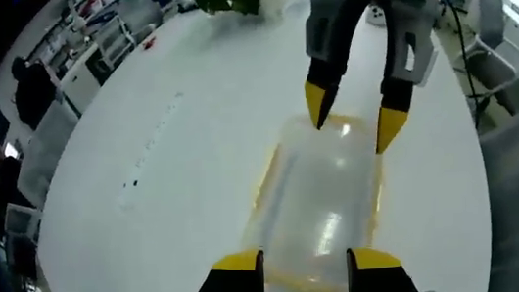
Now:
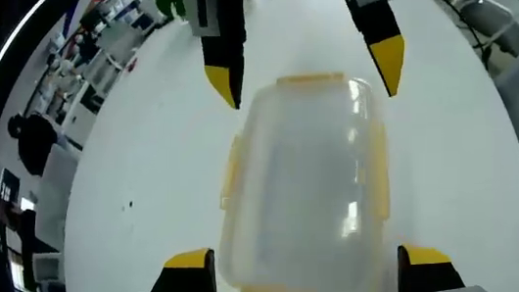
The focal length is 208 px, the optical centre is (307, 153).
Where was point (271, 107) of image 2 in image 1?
[292, 127]
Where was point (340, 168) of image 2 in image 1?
[344, 193]
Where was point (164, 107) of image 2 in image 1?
[182, 97]
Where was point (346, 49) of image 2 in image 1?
[363, 89]
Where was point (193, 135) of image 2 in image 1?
[212, 134]
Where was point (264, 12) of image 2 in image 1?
[294, 30]
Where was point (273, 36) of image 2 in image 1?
[300, 59]
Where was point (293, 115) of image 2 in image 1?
[310, 139]
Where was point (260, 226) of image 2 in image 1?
[269, 229]
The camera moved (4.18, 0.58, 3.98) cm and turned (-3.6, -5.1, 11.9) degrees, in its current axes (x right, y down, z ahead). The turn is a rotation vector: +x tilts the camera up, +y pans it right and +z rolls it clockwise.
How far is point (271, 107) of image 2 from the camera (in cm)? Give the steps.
In image 1: (292, 127)
Lens distortion: small
Without the rotation = (292, 127) rotated by (3.6, 5.1, -11.9) degrees = (304, 116)
Shift in x = 304 - 271 = 33 px
Pixels from centre = 304 - 307 = -3 px
Depth = (focal length * move right - pixels from centre * move ahead) / shift = (208 * 4.18 - (-3) * 3.98) / 33 = (869.44 - (-11.94)) / 33 = 881.38 / 33 = 26.7 cm
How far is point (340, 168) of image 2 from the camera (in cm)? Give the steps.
In image 1: (344, 193)
Lens distortion: small
Without the rotation = (344, 193) rotated by (3.6, 5.1, -11.9) degrees = (369, 170)
Shift in x = 369 - 340 = 29 px
Pixels from centre = 369 - 307 = 62 px
Depth = (focal length * move right - pixels from centre * move ahead) / shift = (208 * 4.18 - 62 * 3.98) / 29 = (869.44 - 246.76) / 29 = 622.68 / 29 = 21.5 cm
